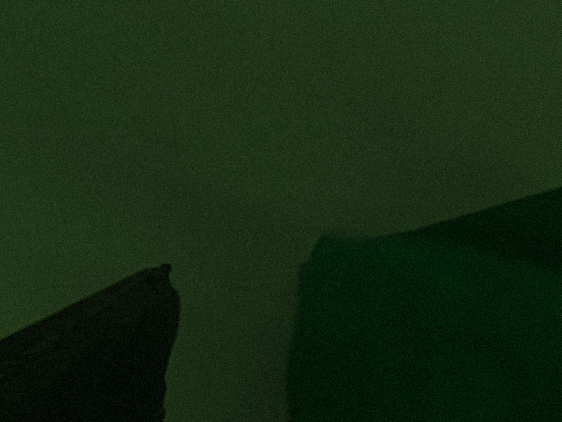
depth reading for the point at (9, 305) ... 0.367 meters.
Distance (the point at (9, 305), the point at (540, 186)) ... 0.259 meters.
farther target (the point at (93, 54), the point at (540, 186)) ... The point at (540, 186).
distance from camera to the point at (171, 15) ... 0.405 meters.
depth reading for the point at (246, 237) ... 0.402 meters.
